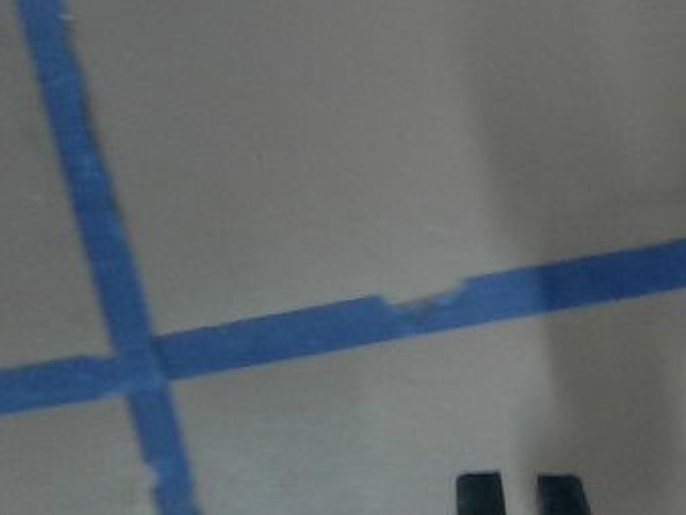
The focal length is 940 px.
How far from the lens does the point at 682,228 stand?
17.6 cm

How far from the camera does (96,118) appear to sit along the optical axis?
0.20m

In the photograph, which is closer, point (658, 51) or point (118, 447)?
point (658, 51)

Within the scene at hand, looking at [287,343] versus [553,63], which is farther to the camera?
[287,343]

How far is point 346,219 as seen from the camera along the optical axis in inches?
7.44

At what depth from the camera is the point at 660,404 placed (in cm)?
18.4

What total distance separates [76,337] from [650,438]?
12.0 centimetres

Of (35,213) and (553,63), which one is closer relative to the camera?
(553,63)

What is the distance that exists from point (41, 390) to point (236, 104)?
75mm

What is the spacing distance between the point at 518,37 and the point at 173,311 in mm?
89

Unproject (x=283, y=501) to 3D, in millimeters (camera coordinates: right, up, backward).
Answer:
(-12, -51, -204)

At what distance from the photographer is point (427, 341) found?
191 millimetres

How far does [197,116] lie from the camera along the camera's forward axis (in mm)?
191

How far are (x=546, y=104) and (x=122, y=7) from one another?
0.281 ft

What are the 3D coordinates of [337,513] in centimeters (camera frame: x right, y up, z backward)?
(-0.1, -5.3, -20.2)

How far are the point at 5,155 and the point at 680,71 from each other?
0.14 metres

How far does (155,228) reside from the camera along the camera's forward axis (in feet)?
0.65

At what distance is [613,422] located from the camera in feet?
0.61

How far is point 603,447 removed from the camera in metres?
0.19

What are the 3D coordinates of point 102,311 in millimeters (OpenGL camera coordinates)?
(-49, -11, -203)

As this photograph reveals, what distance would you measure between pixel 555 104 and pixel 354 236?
1.87 inches
